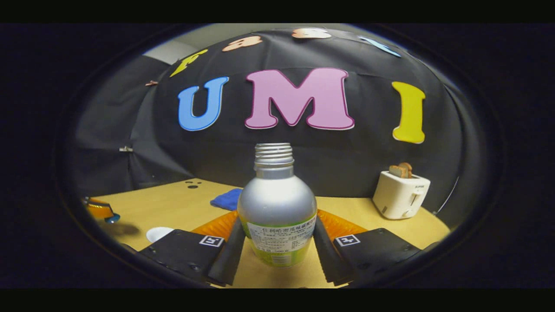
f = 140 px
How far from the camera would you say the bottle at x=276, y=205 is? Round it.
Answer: 9 cm
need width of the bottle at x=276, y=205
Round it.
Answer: 6 cm
